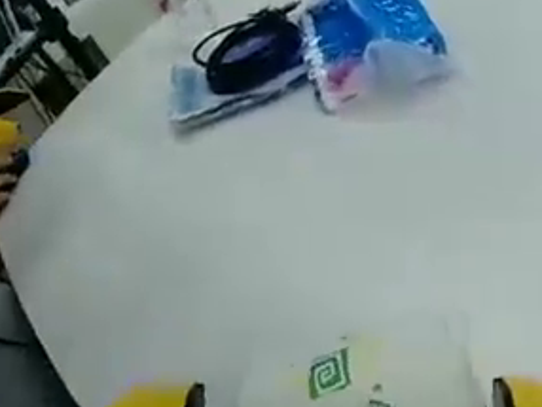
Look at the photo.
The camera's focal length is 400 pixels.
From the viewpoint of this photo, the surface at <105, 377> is 9 inches away.
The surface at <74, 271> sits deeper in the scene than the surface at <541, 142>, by 5 inches.
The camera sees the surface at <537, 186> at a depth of 7 inches.
